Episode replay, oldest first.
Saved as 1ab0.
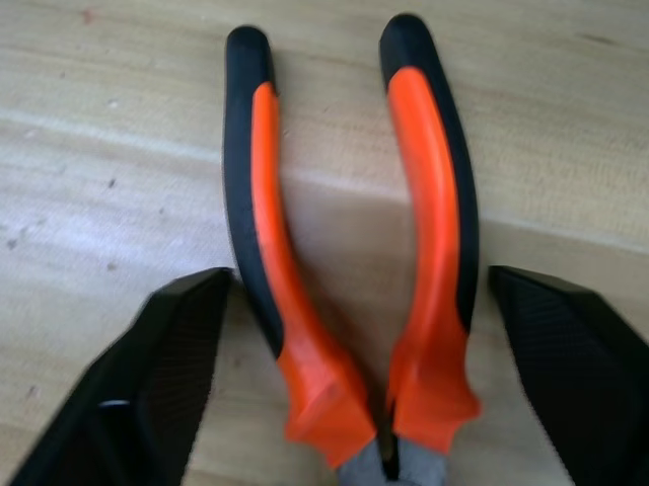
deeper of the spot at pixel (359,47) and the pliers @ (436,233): spot at pixel (359,47)
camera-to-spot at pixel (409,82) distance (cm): 10.0
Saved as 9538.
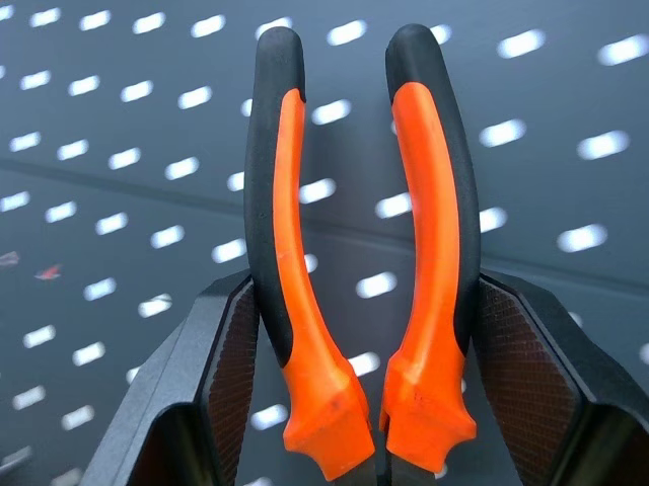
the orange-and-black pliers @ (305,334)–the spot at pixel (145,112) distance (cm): 11.1
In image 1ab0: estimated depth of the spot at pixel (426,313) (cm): 9.0
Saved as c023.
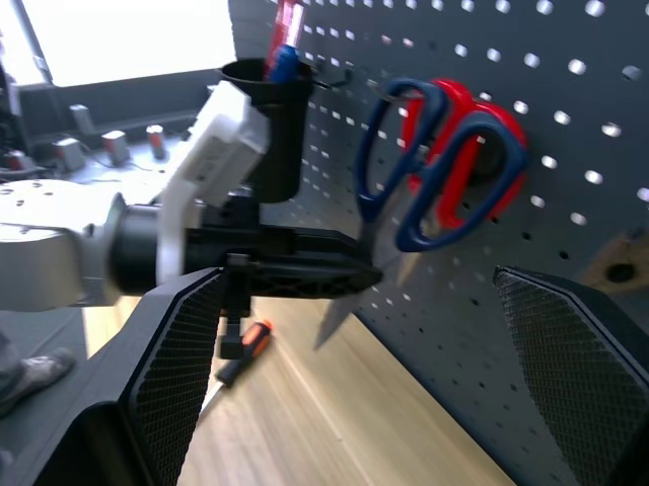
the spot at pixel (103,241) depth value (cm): 18.7
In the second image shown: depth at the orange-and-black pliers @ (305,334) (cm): 8.3
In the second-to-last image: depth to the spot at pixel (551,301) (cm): 7.3
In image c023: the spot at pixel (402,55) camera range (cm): 27.1
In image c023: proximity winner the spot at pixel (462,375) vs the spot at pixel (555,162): spot at pixel (555,162)
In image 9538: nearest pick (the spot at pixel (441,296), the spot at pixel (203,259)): spot at pixel (441,296)
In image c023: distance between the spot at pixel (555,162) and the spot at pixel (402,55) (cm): 12.8
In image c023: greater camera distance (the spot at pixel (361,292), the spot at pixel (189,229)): spot at pixel (361,292)
